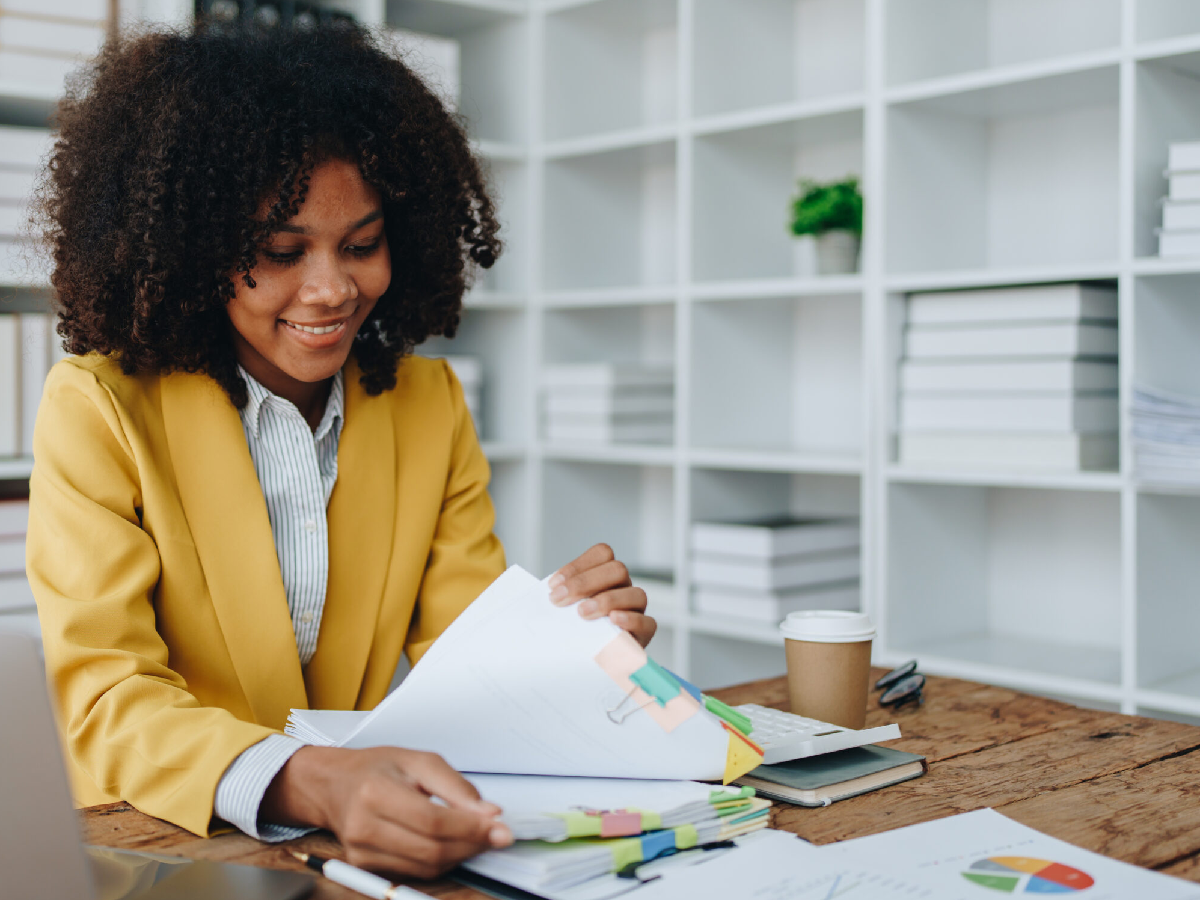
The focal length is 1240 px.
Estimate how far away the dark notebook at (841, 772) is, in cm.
99.5
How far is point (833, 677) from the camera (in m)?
1.177
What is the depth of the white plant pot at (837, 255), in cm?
259.6
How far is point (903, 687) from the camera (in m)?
1.326
